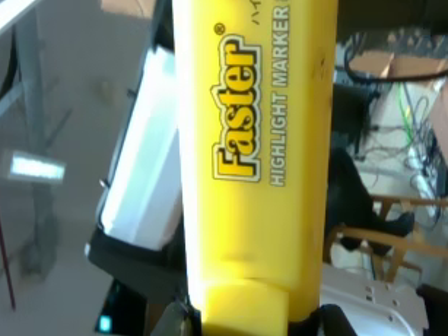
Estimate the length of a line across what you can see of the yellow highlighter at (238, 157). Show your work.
Physical size ≈ 2.4 cm
Edge pixels: (181, 157), (327, 157)
Size in pixels = 327 - 181 = 146 px
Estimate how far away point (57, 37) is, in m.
4.22
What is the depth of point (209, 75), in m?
0.07
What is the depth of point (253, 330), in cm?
8.2
